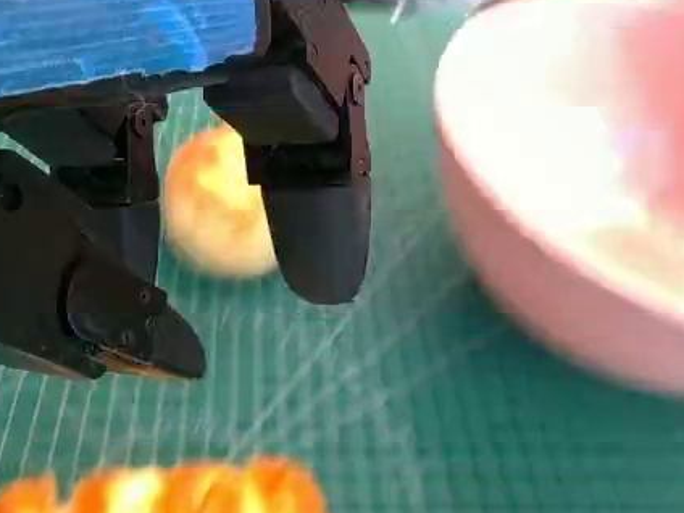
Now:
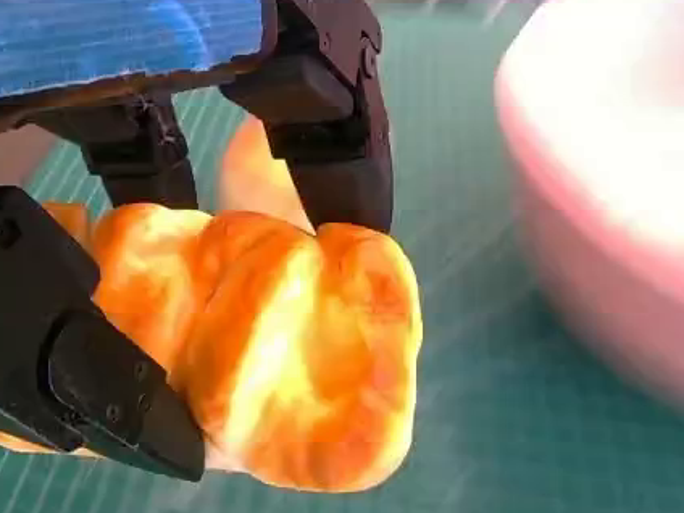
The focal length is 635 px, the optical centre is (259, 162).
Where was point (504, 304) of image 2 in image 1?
[444, 290]
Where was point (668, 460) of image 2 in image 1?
[595, 414]
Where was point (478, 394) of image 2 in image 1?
[434, 377]
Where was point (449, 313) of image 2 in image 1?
[398, 304]
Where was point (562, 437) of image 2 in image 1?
[509, 407]
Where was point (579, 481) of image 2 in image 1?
[528, 443]
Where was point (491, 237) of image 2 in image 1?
[424, 229]
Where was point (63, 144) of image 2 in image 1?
out of view
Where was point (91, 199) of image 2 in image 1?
hidden
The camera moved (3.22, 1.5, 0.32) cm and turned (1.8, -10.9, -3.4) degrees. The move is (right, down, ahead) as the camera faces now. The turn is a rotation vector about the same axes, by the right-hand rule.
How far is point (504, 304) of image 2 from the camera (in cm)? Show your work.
Match in image 1: (444, 290)
Lens distortion: small
Corrected for the turn = (444, 290) rotated by (-1.8, 10.9, 3.4) degrees = (577, 337)
Shift in x = 577 − 504 = 73 px
Pixels from centre = 577 − 259 = 318 px
Depth = (focal length × move right − pixels from centre × move ahead) ÷ shift = (635 × 3.22 − 318 × 0.32) ÷ 73 = (2044.7 − 101.76) ÷ 73 = 1942.94 ÷ 73 = 26.6 cm
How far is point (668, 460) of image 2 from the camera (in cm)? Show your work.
Match in image 1: (595, 414)
Lens distortion: small
Corrected for the turn = (595, 414) rotated by (-1.8, 10.9, 3.4) degrees = (756, 499)
Shift in x = 756 − 668 = 88 px
Pixels from centre = 756 − 259 = 497 px
Depth = (focal length × move right − pixels from centre × move ahead) ÷ shift = (635 × 3.22 − 497 × 0.32) ÷ 88 = (2044.7 − 159.04) ÷ 88 = 1885.66 ÷ 88 = 21.4 cm
